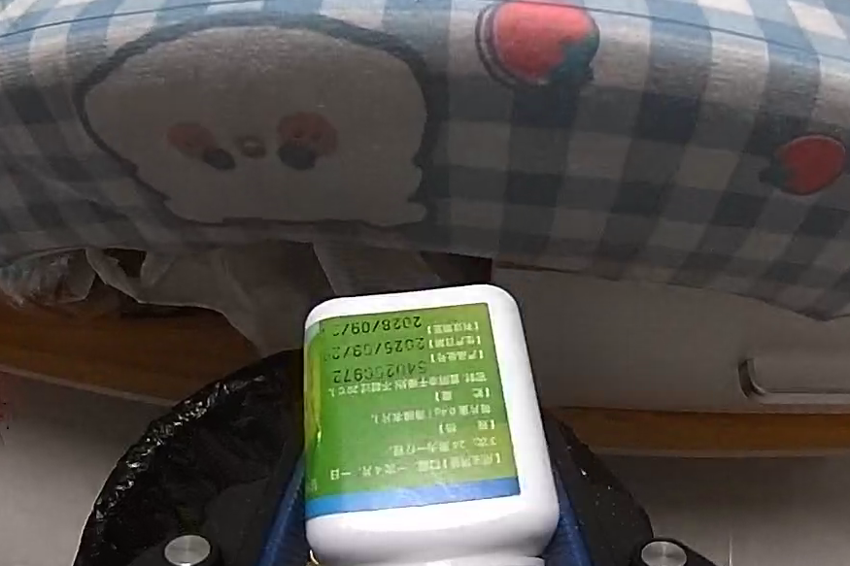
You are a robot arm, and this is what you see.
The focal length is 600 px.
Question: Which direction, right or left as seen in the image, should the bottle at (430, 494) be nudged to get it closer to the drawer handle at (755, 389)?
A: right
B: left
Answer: A

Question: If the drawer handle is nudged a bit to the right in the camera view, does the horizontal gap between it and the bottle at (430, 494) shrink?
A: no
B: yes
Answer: A

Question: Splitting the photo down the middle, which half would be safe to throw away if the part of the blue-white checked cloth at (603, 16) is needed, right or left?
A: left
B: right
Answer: A

